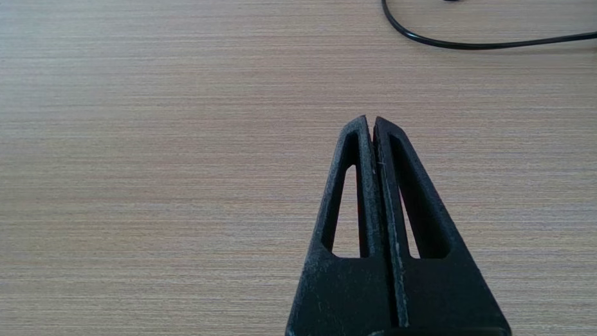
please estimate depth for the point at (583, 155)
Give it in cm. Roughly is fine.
The camera is 23 centimeters from the point at (583, 155).
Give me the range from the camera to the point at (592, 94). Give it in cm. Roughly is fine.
About 26 centimeters from the camera.
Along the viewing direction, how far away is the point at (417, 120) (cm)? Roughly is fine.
Maybe 26 centimeters.
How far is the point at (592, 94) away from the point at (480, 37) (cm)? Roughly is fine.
Looks like 9 centimeters.
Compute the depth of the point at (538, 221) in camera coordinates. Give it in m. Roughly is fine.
I'd say 0.21 meters.
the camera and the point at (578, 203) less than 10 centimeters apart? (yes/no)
No.
